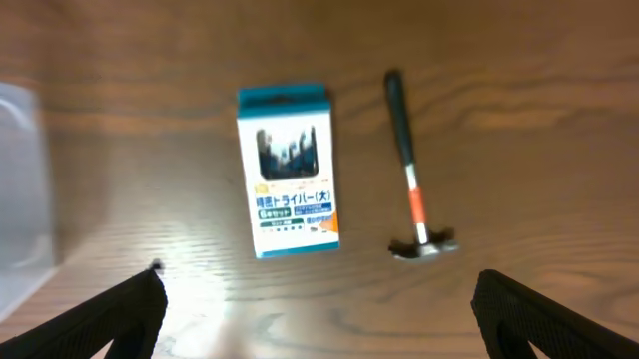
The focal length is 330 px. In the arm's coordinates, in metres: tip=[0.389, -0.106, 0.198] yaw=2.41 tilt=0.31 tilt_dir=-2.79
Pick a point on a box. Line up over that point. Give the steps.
Box: at (285, 131)
Where the gripper would land: (285, 184)
Error right in the picture ≈ 0.000 m
Error up in the picture ≈ 0.045 m
Picture right, in the arm's axes = (cos(yaw), sin(yaw)) = (cos(2.41), sin(2.41)) = (-0.744, 0.668)
Picture up, in the arm's axes = (-sin(yaw), cos(yaw)) = (-0.668, -0.744)
Move = error right × picture right + error up × picture up = 0.000 × (-0.744, 0.668) + 0.045 × (-0.668, -0.744) = (-0.030, -0.033) m
Target = tip + move = (0.389, -0.106) + (-0.030, -0.033) = (0.359, -0.139) m
Distance to move = √((-0.030)² + (-0.033)²) = 0.045 m
Lined up to begin with (within 0.02 m)? 0.045 ≥ 0.02, so no
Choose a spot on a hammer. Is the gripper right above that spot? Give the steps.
Hammer: at (431, 243)
Where the gripper would land: (285, 184)
Error right in the picture ≈ 0.149 m
Error up in the picture ≈ -0.068 m
Picture right, in the arm's axes = (cos(yaw), sin(yaw)) = (cos(2.41), sin(2.41)) = (-0.744, 0.668)
Picture up, in the arm's axes = (-sin(yaw), cos(yaw)) = (-0.668, -0.744)
Move = error right × picture right + error up × picture up = 0.149 × (-0.744, 0.668) + (-0.068) × (-0.668, -0.744) = (-0.065, 0.150) m
Target = tip + move = (0.389, -0.106) + (-0.065, 0.150) = (0.324, 0.044) m
Distance to move = √((-0.065)² + 0.150²) = 0.163 m
Lined up (within 0.02 m)? 0.163 ≥ 0.02, so no
